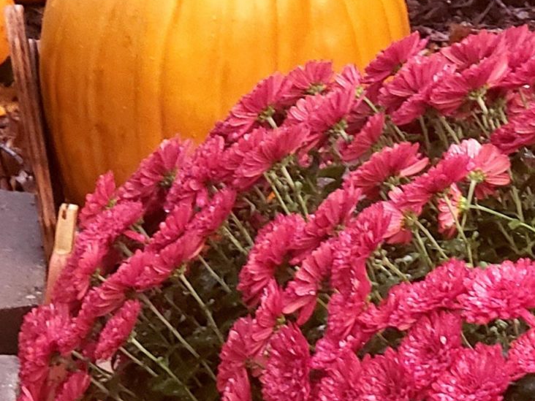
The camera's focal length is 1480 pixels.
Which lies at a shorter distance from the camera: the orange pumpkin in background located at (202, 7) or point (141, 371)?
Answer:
From the camera's viewpoint, the closer of the orange pumpkin in background located at (202, 7) and point (141, 371) is point (141, 371).
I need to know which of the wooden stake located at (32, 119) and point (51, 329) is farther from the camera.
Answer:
Of the wooden stake located at (32, 119) and point (51, 329), the more remote from the camera is the wooden stake located at (32, 119).
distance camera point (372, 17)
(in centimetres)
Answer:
The camera is separated from point (372, 17) by 133.2 centimetres.
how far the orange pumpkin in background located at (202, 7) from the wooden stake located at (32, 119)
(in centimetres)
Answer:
Taking depth into account, the orange pumpkin in background located at (202, 7) and the wooden stake located at (32, 119) are 22.5 centimetres apart.
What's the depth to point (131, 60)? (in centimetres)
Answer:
Looking through the camera, point (131, 60) is about 129.4 centimetres away.
